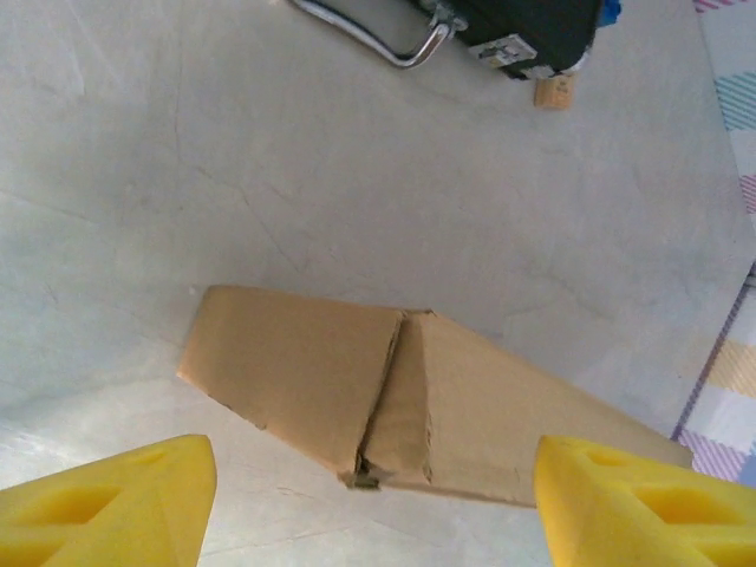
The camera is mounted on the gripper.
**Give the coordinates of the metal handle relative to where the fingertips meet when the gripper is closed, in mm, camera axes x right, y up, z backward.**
(43, 190, -181)

